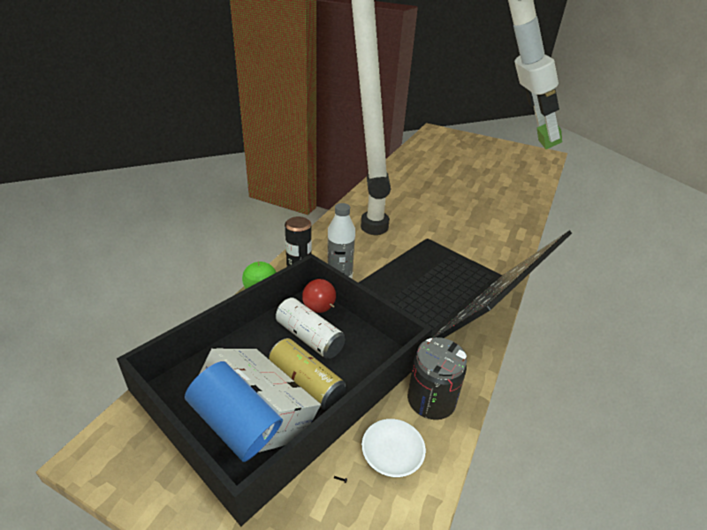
**Question:** Measure the straight-line distance from the bottle at (341, 240) to the mug at (232, 409). (in centimetres) A rough figure will do.
**Answer:** 44

**Question:** What's the distance between pixel (254, 486) and the can at (310, 328) in centimetres? A rough figure will do.
**Answer:** 29

**Question:** Judge whether the mug at (232, 409) lies more than 100 cm away from the camera.
**Answer:** No

**Question:** I'm trying to tell which is farther from the camera, pixel (87, 456) or the bottle at (341, 240).
**Answer:** bottle at (341, 240)

**Question:** how far is the jar at (437, 378) from pixel (200, 422) in real life
(in centimetres) A rough figure will do.
**Answer:** 36

**Question:** Which of these is closer to the viewer: the can at (310, 328) or pixel (93, 291)?
**Answer:** can at (310, 328)

